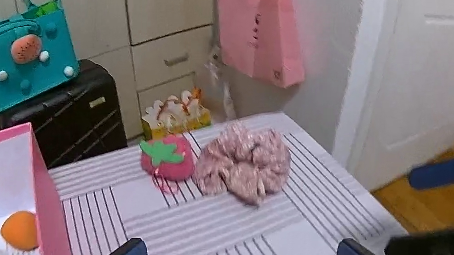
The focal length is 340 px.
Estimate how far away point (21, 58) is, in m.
0.671
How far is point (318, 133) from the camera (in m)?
1.009
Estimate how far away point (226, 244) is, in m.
0.331
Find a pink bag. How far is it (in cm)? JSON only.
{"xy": [259, 38], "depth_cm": 95.4}
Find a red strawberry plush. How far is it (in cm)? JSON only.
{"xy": [169, 154], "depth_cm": 37.9}
